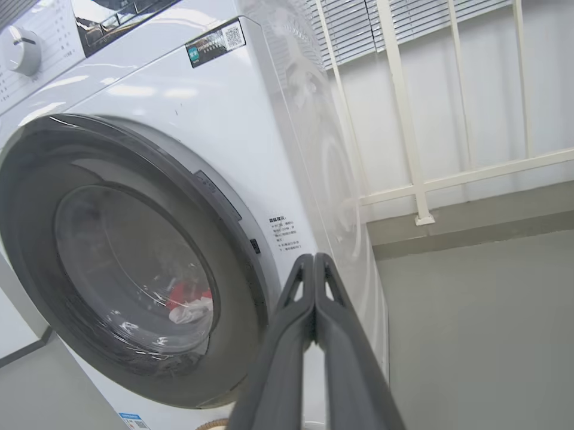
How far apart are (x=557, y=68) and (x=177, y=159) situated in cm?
133.0

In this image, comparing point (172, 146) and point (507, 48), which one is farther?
point (507, 48)

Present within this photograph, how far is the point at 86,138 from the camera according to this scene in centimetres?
33.7

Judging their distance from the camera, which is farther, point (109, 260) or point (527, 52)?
point (527, 52)

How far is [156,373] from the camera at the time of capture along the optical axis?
0.489 meters

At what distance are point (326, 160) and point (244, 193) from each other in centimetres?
18.7

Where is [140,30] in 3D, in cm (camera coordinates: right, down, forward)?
(-15.3, -19.3, 32.6)

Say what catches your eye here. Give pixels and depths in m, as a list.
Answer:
- white railing [519,162]: 1.080 m
- raised kerb [519,209]: 1.053 m

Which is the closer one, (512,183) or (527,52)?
(527,52)

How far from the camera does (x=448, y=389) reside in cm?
57.5

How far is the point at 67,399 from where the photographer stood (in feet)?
3.356

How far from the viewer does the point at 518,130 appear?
1086 mm

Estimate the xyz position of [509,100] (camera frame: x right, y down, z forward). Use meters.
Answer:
(0.830, -0.431, 1.069)

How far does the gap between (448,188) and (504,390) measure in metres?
0.943

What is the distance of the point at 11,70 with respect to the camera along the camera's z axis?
0.383 meters

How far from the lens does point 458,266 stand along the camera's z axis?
96.9 centimetres

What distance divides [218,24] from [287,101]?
0.343 feet

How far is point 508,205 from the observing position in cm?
111.4
